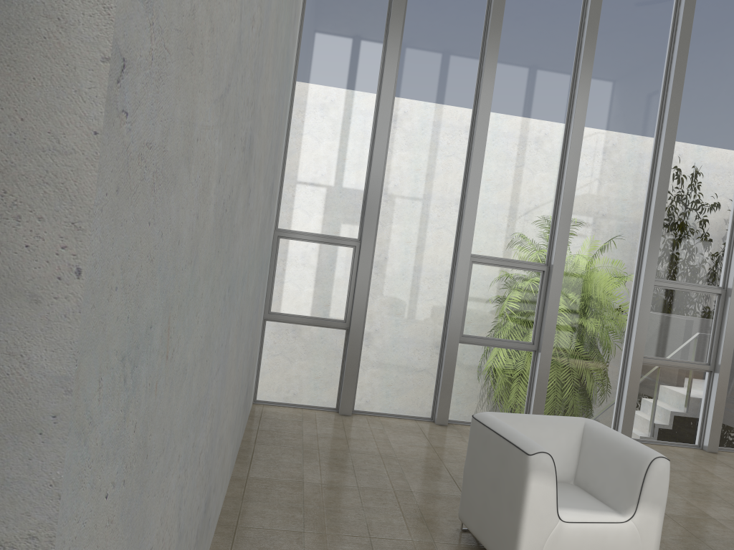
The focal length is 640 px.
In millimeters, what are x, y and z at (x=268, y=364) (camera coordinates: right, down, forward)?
(-911, 825, 5877)

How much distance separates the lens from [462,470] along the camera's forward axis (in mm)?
4725

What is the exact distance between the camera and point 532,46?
598cm

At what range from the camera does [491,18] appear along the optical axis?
19.1ft

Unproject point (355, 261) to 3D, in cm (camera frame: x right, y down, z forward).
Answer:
(-10, -13, 588)

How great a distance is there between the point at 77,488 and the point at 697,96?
6748mm

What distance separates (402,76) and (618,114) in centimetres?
212

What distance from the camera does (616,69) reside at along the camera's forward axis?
19.9 feet

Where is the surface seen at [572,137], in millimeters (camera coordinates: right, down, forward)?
(1922, -1285, 5950)

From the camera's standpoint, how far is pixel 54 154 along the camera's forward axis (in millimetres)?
751

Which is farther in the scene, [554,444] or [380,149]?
[380,149]

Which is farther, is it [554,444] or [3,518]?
[554,444]

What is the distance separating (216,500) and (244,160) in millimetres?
1710

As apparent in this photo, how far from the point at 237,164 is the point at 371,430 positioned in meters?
3.74

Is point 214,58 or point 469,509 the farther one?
point 469,509

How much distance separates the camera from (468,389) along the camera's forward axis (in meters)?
6.09

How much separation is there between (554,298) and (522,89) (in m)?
2.00

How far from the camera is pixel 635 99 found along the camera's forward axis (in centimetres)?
611

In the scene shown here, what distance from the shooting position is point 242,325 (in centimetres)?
339

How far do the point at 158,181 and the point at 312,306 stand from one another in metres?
4.85

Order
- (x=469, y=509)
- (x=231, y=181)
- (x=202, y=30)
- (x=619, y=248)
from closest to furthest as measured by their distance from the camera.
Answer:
(x=202, y=30), (x=231, y=181), (x=469, y=509), (x=619, y=248)

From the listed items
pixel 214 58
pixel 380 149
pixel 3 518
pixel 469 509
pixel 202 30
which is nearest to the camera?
pixel 3 518

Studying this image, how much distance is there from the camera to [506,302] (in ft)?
20.0
